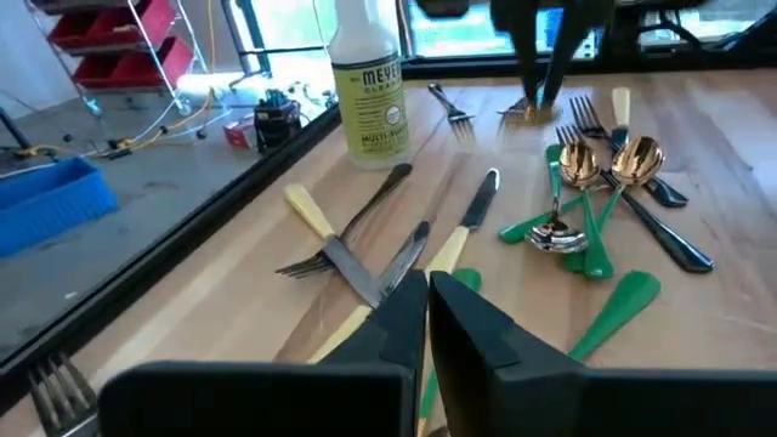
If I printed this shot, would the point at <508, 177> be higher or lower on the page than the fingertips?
In the shot, the point at <508, 177> appears higher than the fingertips.
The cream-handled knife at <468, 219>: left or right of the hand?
Right, I think.
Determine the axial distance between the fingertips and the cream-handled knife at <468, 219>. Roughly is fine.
22 cm or so.
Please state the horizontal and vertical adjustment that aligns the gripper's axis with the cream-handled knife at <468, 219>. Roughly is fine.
You'd move 5 cm right and 6 cm down.
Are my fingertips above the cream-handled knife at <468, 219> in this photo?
No.
